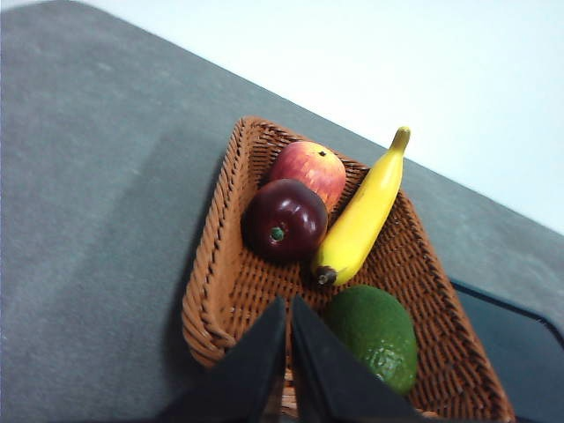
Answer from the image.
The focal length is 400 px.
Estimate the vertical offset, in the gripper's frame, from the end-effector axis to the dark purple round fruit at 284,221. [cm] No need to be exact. down: 4 cm
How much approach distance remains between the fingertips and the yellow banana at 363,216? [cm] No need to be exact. around 22 cm
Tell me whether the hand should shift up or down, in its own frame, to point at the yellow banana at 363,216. down
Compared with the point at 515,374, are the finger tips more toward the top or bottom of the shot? top
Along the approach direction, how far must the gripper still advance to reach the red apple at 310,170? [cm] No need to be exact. around 23 cm
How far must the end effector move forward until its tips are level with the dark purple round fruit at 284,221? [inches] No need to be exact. around 7 in
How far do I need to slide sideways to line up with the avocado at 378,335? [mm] right: 51 mm
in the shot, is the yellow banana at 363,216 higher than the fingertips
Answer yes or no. yes
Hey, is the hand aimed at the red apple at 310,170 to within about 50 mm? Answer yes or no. yes
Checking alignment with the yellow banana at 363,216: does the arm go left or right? right
